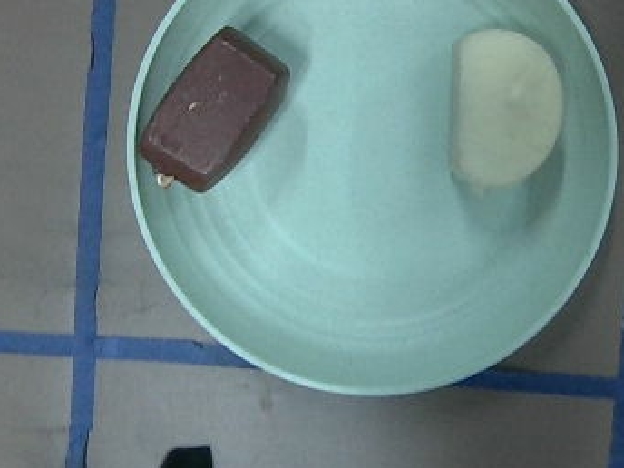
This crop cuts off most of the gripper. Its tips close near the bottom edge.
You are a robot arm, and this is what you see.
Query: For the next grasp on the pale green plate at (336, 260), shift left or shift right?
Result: Left
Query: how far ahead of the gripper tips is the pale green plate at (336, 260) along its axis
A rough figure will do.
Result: 21 cm
